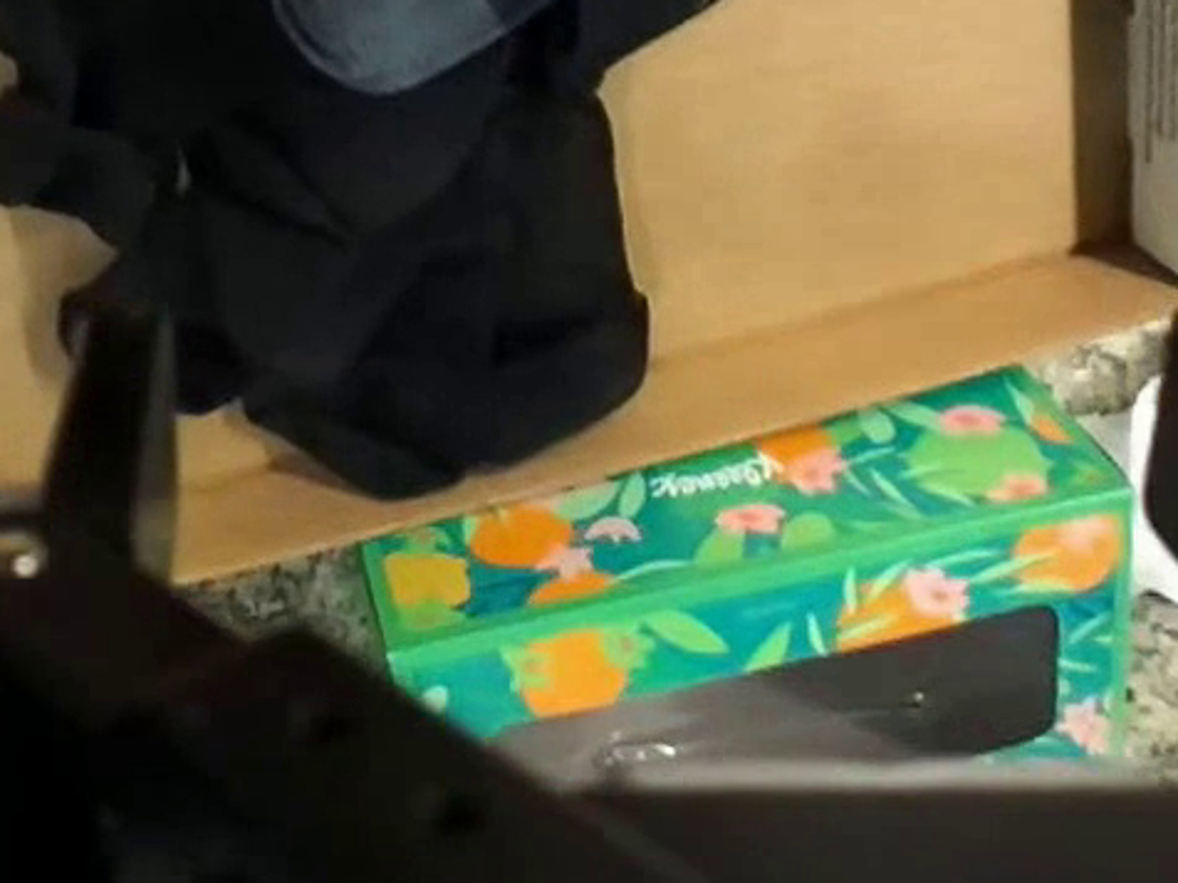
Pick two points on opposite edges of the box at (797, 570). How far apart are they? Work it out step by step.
Physical size ≈ 22.7 cm
Endpoints: (370, 583), (1127, 560)
Apparent size = √((1127 - 370)² + (583 - 560)²) = 757 px
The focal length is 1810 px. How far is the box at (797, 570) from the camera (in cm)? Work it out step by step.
Depth = focal length · physical size / apparent size = 1810 · 22.7 / 757 = 54.3 cm
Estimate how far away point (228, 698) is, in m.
0.094
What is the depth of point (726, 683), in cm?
54.2
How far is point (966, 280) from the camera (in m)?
0.593
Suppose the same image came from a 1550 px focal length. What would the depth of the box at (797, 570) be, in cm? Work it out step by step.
Depth = focal length · physical size / apparent size = 1550 · 22.7 / 757 = 46.5 cm
